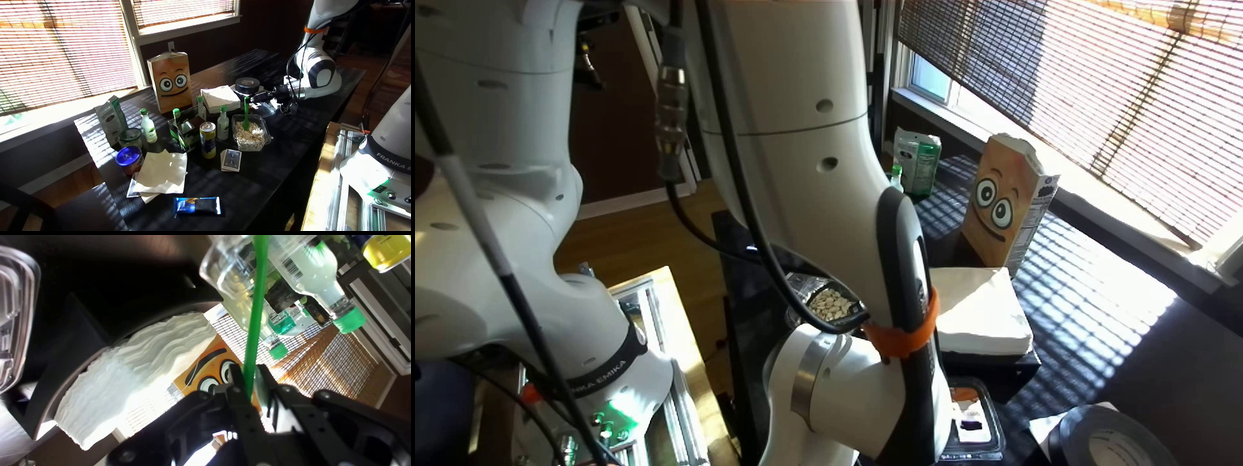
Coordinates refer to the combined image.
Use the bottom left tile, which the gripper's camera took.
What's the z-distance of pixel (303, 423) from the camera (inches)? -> Approximately 3.6 in.
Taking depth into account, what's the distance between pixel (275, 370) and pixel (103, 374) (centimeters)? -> Approximately 141.8 cm.
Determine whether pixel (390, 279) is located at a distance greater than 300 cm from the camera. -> No.
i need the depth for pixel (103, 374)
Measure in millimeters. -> Approximately 205 mm.
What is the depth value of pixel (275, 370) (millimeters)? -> Approximately 1518 mm.
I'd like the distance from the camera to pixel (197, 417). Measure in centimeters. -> Approximately 10.7 cm.
